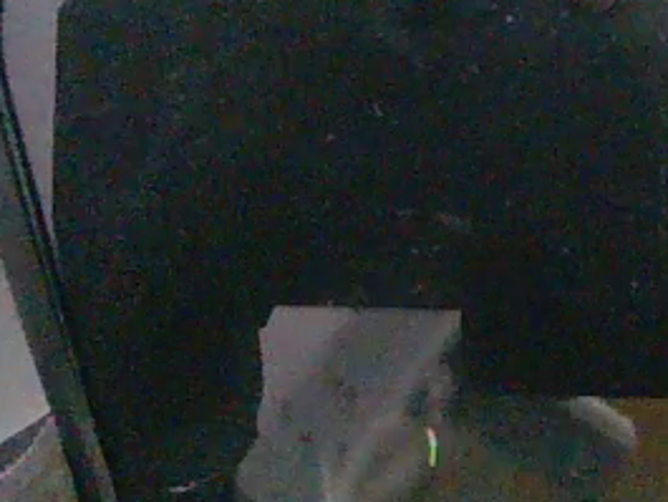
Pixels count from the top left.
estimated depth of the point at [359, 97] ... 7.0 centimetres.
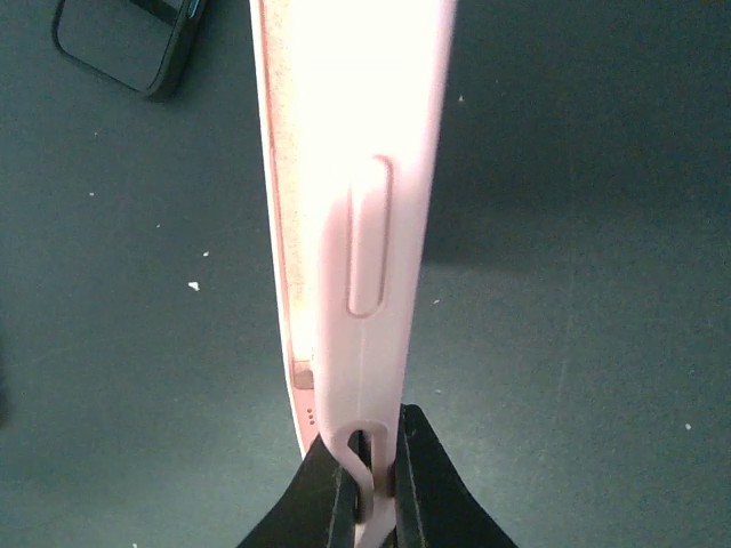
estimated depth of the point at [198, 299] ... 22.7 centimetres.
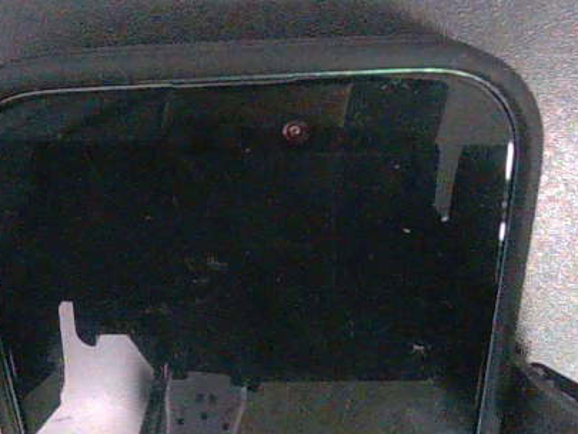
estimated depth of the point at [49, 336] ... 8.0 centimetres.
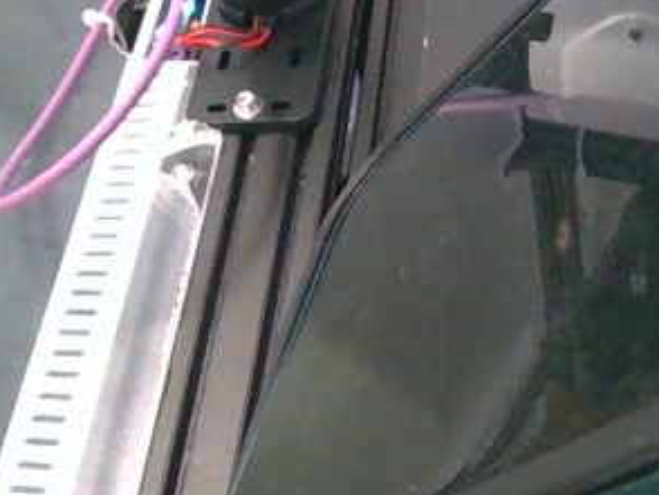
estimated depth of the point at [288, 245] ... 42.1 centimetres.
